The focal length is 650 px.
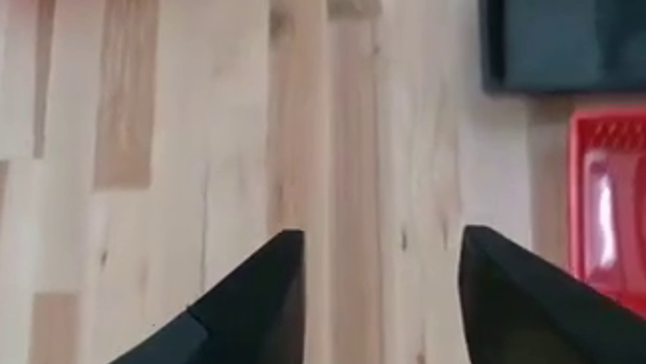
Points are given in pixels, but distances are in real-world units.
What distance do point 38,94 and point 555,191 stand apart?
39.5cm

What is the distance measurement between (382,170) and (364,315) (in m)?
0.10

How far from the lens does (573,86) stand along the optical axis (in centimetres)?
40.0

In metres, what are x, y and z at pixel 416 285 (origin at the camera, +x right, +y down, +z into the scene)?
(0.061, 0.068, 0.428)

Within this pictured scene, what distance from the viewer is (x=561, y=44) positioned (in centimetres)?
42.6

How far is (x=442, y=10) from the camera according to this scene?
1.491ft

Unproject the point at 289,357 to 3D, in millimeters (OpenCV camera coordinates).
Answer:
(-4, 23, 85)

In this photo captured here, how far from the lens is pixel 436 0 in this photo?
0.46 meters

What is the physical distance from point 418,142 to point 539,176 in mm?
83

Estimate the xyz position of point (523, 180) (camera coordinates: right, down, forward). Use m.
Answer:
(0.133, -0.002, 0.426)

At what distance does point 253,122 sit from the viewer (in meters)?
0.47

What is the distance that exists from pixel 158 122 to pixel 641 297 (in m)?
0.35

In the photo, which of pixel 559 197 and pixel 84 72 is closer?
pixel 559 197

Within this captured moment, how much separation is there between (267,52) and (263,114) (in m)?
0.05

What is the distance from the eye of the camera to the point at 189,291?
0.46 metres

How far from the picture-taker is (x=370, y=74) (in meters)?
0.46

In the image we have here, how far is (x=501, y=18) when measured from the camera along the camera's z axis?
17.09 inches

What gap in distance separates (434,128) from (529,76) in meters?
0.07

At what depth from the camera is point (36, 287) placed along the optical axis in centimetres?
47.8

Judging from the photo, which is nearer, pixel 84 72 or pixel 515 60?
pixel 515 60

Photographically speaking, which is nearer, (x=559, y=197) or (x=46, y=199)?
(x=559, y=197)
